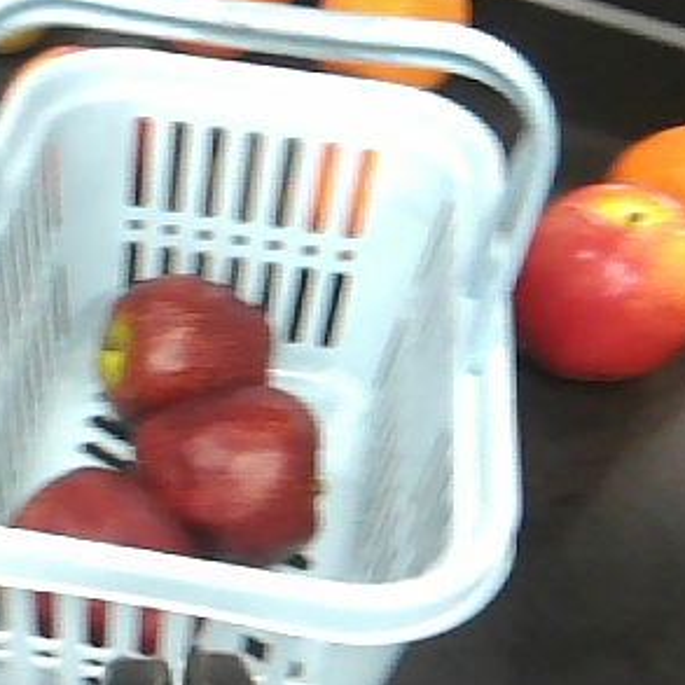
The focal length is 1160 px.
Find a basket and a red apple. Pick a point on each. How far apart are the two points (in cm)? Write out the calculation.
Basket: pixel (365, 209), depth ≈ 51.0 cm
Red apple: pixel (620, 288), depth ≈ 53.8 cm
Gap in the image plane ≈ 12.5 cm
Depth gap = 53.8 - 51.0 = 2.8 cm
Straight-line distance = √(gap in the image plane² + depth gap²) = √(12.5² + 2.8²) = 12.8 cm
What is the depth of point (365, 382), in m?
0.556
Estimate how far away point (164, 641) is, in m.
0.349
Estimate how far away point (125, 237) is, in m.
0.537
